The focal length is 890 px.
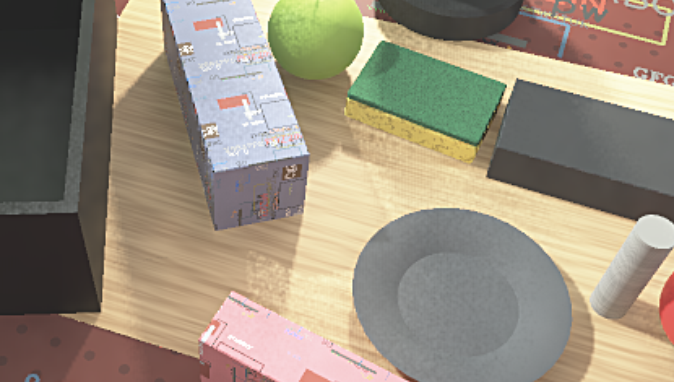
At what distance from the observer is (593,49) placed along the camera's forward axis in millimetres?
820

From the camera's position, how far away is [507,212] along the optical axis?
2.294 feet

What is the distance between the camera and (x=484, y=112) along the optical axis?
2.369 ft

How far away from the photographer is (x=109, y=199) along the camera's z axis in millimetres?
671

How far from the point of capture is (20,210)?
20.17 inches

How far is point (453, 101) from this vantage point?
0.727 m

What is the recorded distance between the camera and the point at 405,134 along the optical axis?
0.729 m
